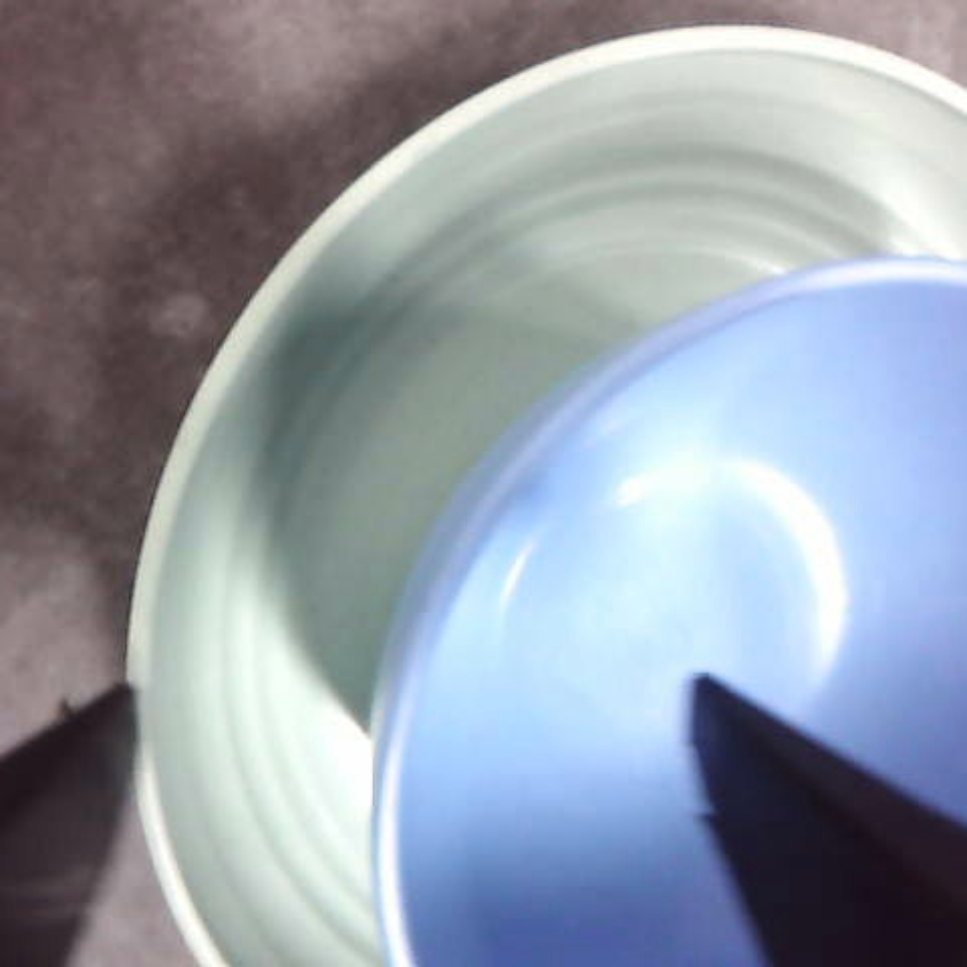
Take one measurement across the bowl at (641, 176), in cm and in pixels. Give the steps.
Physical size ≈ 16.4 cm
Opposite edges: (141, 803), (873, 51)
Size in pixels = √((873 − 141)² + (803 − 51)²) = 1049 px
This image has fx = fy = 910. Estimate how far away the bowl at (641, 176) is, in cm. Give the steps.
Distance = focal length × physical size / size in pixels = 910 × 16.4 / 1049 = 14.2 cm
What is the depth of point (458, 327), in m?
0.156
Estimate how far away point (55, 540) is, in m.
0.151
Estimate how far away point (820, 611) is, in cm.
17.7
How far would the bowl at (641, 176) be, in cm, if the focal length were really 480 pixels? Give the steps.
Distance = focal length × physical size / size in pixels = 480 × 16.4 / 1049 = 7.5 cm
